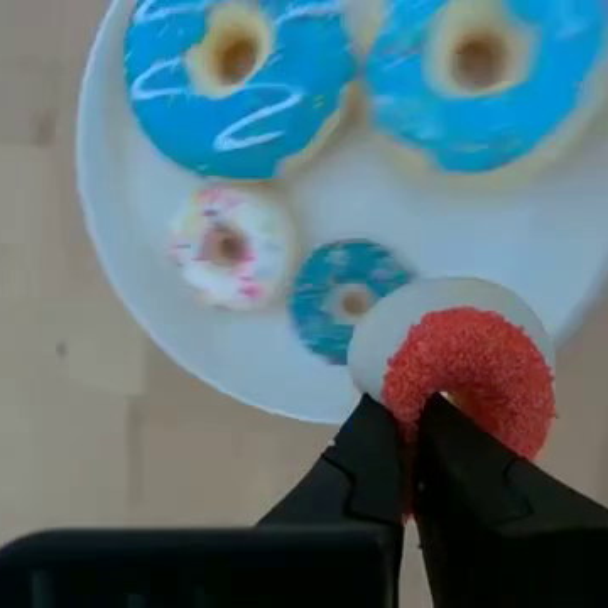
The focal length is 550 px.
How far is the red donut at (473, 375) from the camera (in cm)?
10.3
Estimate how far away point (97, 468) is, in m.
0.246
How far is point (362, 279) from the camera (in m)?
0.215
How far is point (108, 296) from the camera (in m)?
0.237
